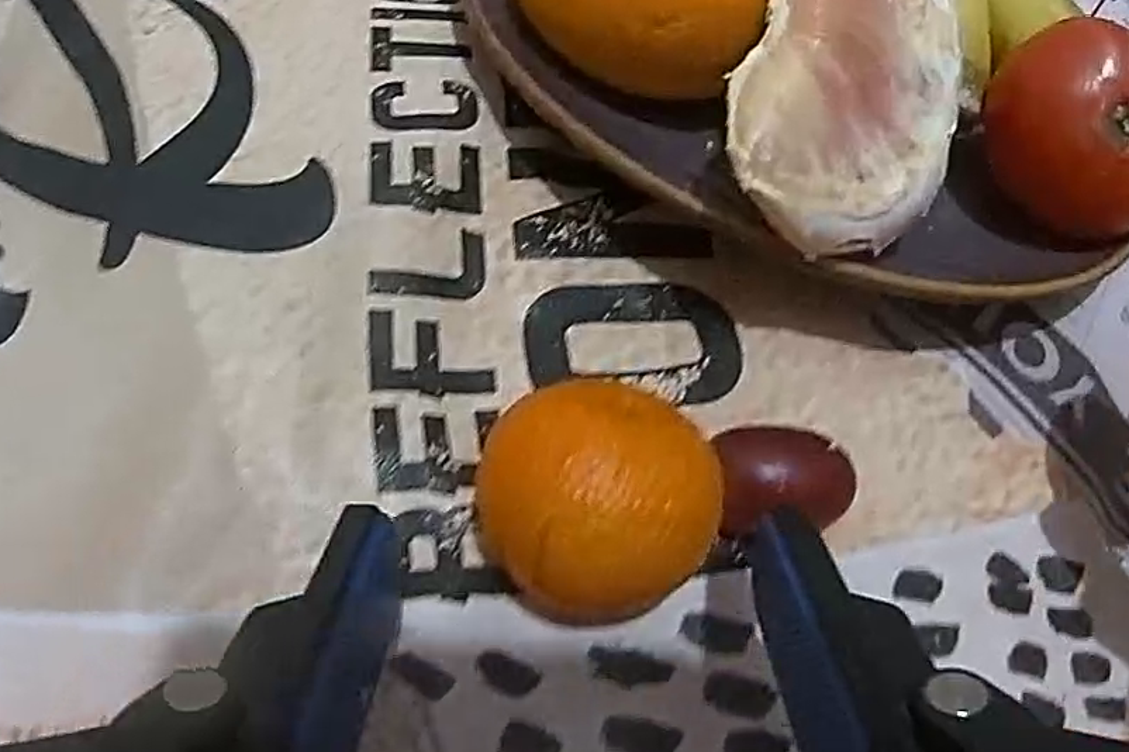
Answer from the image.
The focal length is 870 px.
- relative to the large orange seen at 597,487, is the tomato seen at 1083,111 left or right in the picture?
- Right.
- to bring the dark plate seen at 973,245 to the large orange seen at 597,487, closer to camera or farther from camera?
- Closer.
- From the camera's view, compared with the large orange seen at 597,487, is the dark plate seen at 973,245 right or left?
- Right.
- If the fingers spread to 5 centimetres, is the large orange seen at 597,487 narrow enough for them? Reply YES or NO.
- YES.
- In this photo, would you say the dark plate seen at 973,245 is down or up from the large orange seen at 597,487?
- Up.
